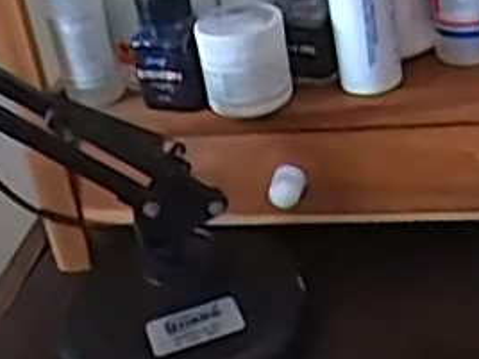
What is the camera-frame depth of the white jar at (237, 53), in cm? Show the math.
Opposite edges: (236, 5), (253, 118)
Real span across the line of sight ≈ 6.5 cm
Span in the image = √((253 − 236)² + (118 − 5)²) = 114 px
Focal length ≈ 1000 px
Distance = focal length × real span ÷ span in the image = 1000 × 6.5 ÷ 114 = 57.0 cm
